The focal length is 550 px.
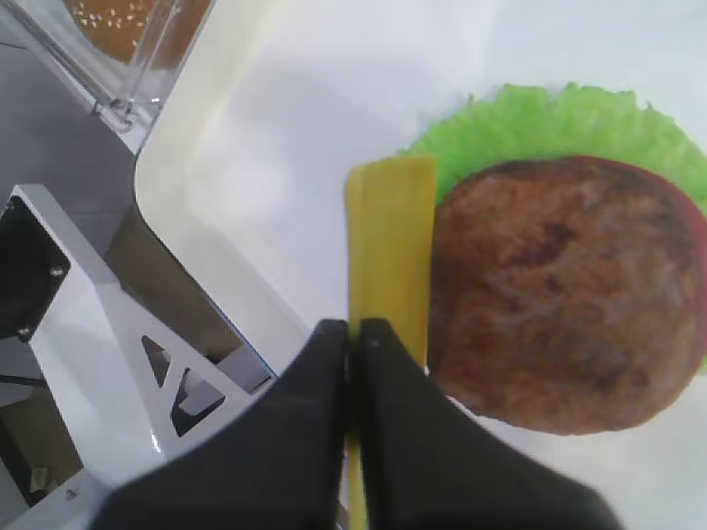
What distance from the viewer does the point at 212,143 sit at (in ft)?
0.94

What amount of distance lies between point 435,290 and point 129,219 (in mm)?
1585

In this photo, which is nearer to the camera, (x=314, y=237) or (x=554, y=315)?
(x=554, y=315)

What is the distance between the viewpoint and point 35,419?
6.733 feet

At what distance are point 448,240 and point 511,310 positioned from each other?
0.03 meters

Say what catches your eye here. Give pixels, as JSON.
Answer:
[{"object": "cheese", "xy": [391, 253]}]

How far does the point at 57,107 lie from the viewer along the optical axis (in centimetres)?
117.4

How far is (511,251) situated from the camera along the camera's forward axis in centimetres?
17.4

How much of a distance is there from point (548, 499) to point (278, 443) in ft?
0.10

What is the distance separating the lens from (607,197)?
15.6cm

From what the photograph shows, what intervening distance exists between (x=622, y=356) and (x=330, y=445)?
0.12 m

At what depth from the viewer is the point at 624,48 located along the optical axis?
189mm

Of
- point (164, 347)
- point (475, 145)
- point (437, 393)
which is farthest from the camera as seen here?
point (164, 347)

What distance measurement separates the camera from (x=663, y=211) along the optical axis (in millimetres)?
152

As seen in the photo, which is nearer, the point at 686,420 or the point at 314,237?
the point at 686,420

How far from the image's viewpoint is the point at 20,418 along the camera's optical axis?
2100 mm

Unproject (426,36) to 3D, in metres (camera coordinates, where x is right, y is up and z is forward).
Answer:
(0.030, 0.093, 0.222)

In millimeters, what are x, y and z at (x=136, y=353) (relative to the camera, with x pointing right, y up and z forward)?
(-183, -75, 474)
